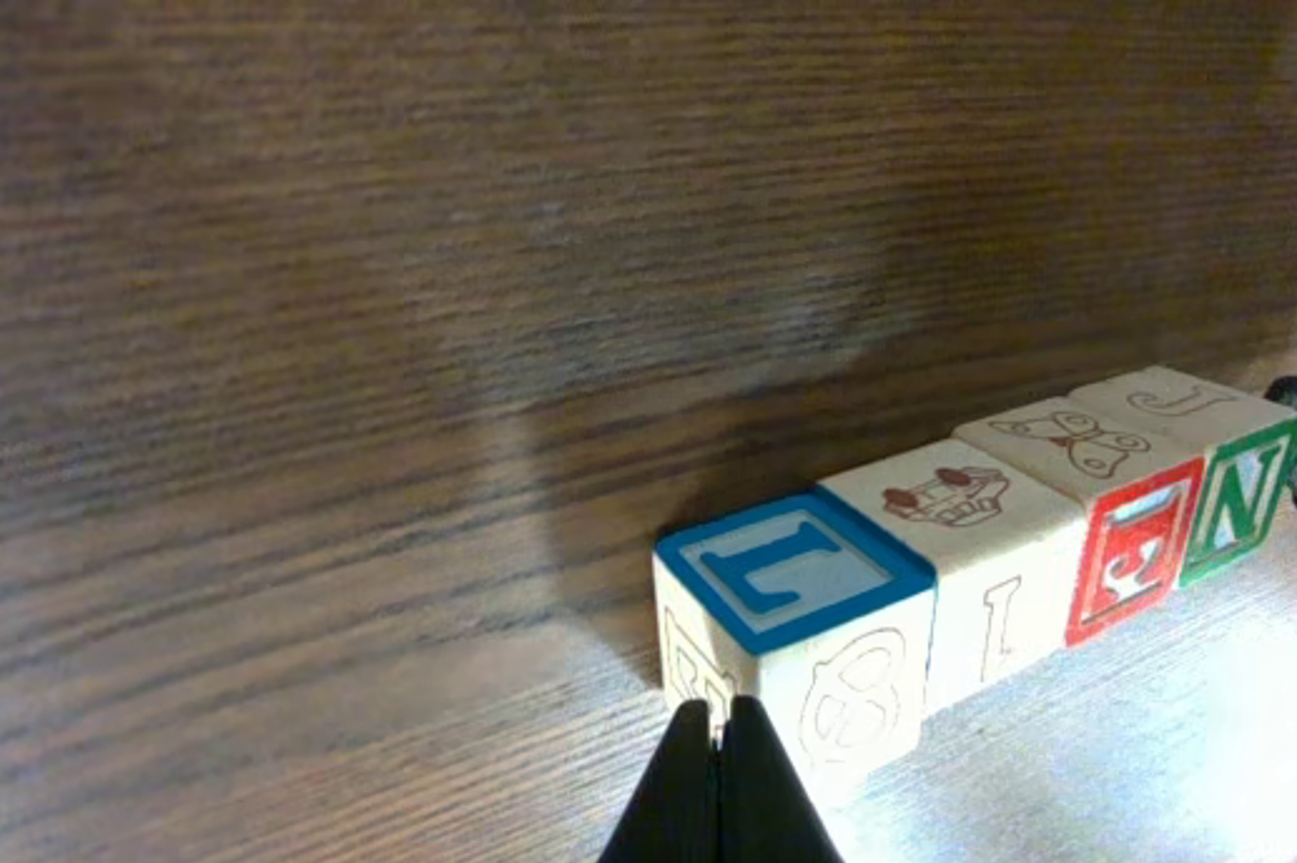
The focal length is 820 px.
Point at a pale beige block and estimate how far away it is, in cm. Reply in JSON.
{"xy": [984, 523], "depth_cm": 12.1}
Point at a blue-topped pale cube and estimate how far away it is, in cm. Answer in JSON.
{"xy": [794, 590], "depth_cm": 11.1}
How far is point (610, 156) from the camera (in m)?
0.10
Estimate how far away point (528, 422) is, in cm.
10.6
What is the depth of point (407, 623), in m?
0.11
